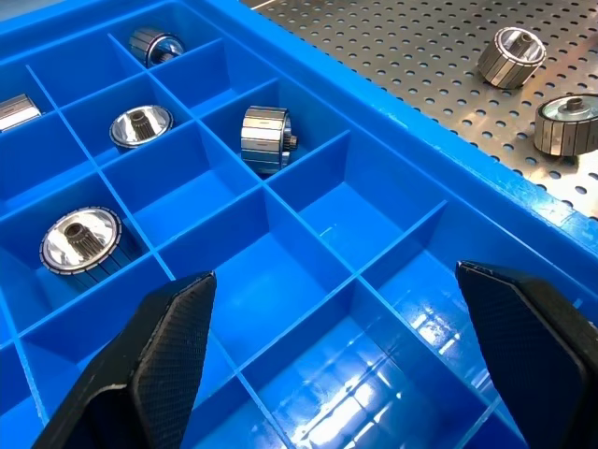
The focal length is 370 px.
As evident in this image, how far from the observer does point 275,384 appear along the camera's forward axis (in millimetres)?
148

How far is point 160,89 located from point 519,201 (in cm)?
18.8

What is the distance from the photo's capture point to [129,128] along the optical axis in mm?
201

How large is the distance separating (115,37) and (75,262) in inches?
6.31

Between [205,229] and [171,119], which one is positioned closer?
[205,229]

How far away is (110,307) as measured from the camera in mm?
149

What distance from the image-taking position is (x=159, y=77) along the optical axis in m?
0.22

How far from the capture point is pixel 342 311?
15.3cm

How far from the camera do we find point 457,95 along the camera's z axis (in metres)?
0.26

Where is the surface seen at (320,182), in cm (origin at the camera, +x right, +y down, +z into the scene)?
(1.1, -2.3, 18.9)

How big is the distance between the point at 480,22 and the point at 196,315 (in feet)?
1.15

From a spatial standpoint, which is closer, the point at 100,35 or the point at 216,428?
the point at 216,428

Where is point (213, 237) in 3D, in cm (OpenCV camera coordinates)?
(-3.8, 0.4, 16.4)

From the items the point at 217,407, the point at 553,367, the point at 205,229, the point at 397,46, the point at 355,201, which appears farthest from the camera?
the point at 397,46

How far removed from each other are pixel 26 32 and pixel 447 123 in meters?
0.26

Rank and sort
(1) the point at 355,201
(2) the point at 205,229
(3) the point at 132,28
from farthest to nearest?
(3) the point at 132,28
(1) the point at 355,201
(2) the point at 205,229

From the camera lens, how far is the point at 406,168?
155mm

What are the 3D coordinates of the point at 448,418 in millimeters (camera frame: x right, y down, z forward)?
(57, 74, 140)

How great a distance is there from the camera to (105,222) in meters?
0.17

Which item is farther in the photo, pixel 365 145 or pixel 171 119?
pixel 171 119

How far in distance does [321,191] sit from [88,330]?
0.408ft

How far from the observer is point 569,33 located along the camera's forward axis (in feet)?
0.98

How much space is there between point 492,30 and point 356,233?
0.815 feet
